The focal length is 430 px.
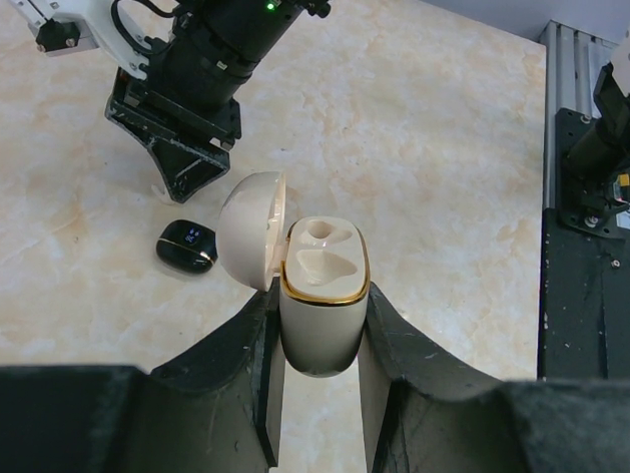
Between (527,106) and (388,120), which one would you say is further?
(527,106)

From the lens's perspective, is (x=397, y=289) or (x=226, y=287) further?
(x=397, y=289)

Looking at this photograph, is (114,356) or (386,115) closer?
(114,356)

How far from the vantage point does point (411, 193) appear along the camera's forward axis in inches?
18.78

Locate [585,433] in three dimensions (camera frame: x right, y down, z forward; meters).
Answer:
(0.019, 0.014, 0.031)

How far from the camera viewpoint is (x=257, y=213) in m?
0.118

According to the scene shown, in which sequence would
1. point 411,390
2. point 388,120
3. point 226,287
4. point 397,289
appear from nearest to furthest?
point 411,390
point 226,287
point 397,289
point 388,120

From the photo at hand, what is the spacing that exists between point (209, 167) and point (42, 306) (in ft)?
0.582

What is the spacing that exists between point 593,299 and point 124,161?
502 millimetres

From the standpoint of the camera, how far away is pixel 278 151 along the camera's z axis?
0.475 meters

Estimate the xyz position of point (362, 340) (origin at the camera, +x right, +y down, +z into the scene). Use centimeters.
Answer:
(1.3, 2.8, 11.6)

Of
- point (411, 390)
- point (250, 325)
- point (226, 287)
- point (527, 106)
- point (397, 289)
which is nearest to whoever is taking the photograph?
point (411, 390)

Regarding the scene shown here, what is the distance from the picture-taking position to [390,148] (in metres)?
0.505

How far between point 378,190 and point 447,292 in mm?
130

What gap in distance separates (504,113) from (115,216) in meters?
0.490

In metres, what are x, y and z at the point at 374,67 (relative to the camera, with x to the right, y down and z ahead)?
(0.078, -0.223, 0.571)

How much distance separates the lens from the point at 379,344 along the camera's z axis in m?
0.091

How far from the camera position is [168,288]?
0.380 m

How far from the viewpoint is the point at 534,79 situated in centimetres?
61.9

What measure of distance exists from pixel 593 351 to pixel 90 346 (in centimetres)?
45.6

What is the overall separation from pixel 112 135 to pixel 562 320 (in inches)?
19.44

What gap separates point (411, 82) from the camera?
568 mm

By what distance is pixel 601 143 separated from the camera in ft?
1.556
